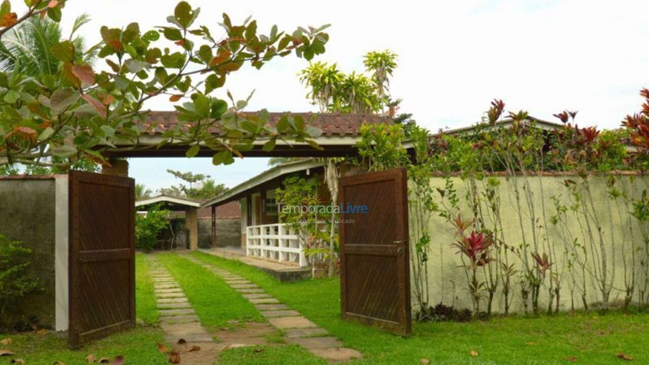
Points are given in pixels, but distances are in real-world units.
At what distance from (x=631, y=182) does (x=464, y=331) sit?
3.10 meters

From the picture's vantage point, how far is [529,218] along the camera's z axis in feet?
25.1

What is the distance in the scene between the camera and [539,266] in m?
7.48

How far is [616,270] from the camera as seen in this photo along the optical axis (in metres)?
7.82

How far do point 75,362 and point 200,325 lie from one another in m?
1.96

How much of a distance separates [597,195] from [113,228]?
5.88 m

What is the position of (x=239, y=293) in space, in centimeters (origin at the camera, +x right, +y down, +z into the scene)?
(-138, 180, 999)

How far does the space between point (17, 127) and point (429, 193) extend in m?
5.43

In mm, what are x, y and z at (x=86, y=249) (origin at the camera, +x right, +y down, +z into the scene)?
(-2402, 673, 6230)

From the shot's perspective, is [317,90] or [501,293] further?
[317,90]

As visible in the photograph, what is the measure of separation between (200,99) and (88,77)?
1.74 ft

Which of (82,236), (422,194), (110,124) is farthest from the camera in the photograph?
(422,194)

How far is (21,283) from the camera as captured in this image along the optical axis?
6.63 meters

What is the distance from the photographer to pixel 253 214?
2188cm

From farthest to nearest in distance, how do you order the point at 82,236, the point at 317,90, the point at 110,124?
the point at 317,90, the point at 82,236, the point at 110,124

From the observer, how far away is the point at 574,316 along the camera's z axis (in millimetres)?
7480

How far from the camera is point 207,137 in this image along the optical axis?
10.4 feet

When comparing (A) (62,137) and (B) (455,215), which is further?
(B) (455,215)

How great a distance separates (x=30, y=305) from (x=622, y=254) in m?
7.15

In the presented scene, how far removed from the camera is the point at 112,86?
283cm

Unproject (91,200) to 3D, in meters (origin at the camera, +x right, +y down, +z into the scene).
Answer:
(-2.41, 0.19, 6.38)

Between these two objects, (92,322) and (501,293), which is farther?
(501,293)

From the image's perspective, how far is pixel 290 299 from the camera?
915 cm
